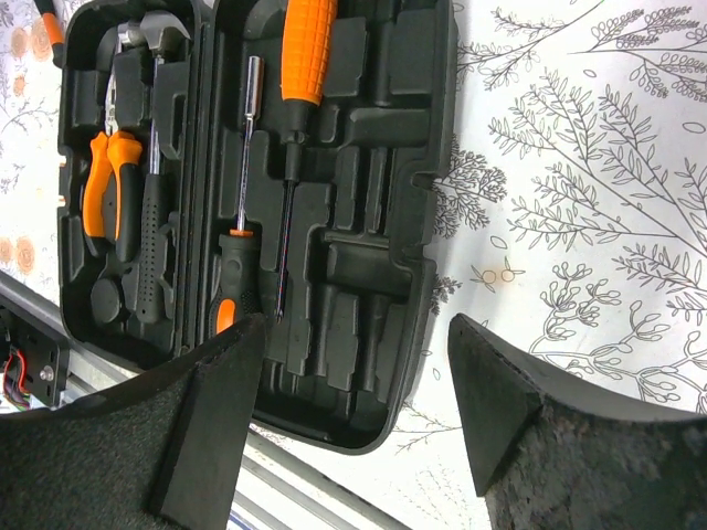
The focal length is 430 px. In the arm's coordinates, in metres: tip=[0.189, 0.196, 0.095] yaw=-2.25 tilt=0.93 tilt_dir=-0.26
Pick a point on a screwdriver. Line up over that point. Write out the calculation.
Screwdriver: pixel (310, 17)
Spot straight below the gripper: (416, 304)
Offset right in the image ≈ -0.057 m
Offset up in the image ≈ 0.144 m
Image right, in the arm's axes = (cos(yaw), sin(yaw)) = (cos(-2.25), sin(-2.25)) = (-0.628, -0.778)
Image up, in the arm's axes = (-sin(yaw), cos(yaw)) = (0.778, -0.628)
Move = offset right × image right + offset up × image up = -0.057 × (-0.628, -0.778) + 0.144 × (0.778, -0.628) = (0.148, -0.046) m
Target = tip + move = (0.189, 0.196) + (0.148, -0.046) = (0.337, 0.150) m
Length of the move = √(0.148² + (-0.046)²) = 0.155 m
Lined up before moving (within 0.02 m)? 0.155 ≥ 0.02, so no
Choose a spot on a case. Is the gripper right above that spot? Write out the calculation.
Case: pixel (339, 369)
Spot straight below the gripper: (416, 304)
Offset right in the image ≈ -0.045 m
Offset up in the image ≈ -0.037 m
Image right, in the arm's axes = (cos(yaw), sin(yaw)) = (cos(-2.25), sin(-2.25)) = (-0.628, -0.778)
Image up, in the arm's axes = (-sin(yaw), cos(yaw)) = (0.778, -0.628)
Move = offset right × image right + offset up × image up = -0.045 × (-0.628, -0.778) + (-0.037) × (0.778, -0.628) = (-0.001, 0.058) m
Target = tip + move = (0.189, 0.196) + (-0.001, 0.058) = (0.188, 0.254) m
Length of the move = √((-0.001)² + 0.058²) = 0.058 m
Lined up (within 0.02 m)? 0.058 ≥ 0.02, so no
